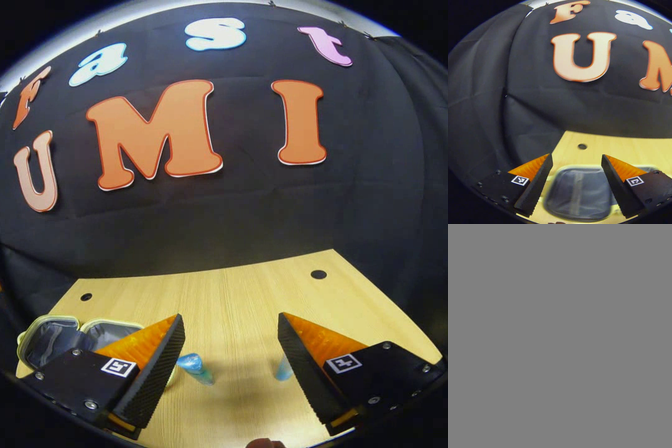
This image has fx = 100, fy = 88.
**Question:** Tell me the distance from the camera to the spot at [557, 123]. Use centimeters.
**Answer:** approx. 68.7 cm

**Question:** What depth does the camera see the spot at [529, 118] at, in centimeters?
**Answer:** approx. 68.8 cm

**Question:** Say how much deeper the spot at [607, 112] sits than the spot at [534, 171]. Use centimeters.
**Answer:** approx. 41.5 cm

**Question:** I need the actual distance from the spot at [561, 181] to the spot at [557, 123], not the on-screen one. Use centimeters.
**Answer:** approx. 44.4 cm

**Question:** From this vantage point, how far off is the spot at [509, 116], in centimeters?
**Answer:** approx. 62.1 cm

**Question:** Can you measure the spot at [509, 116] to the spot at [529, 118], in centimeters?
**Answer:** approx. 14.4 cm

